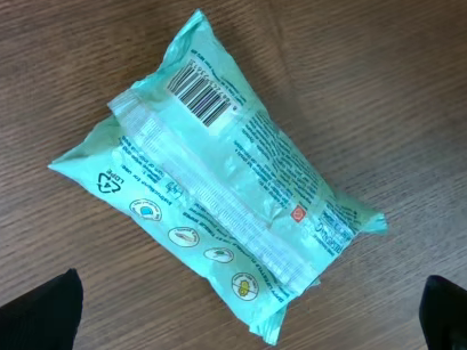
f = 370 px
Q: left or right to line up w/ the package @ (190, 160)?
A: left
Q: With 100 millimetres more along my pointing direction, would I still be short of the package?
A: No
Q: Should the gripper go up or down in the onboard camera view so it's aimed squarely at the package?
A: I'd say up.
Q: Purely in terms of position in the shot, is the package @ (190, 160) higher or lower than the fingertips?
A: The package @ (190, 160) is higher in the shot.
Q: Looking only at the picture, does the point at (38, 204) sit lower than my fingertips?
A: No.
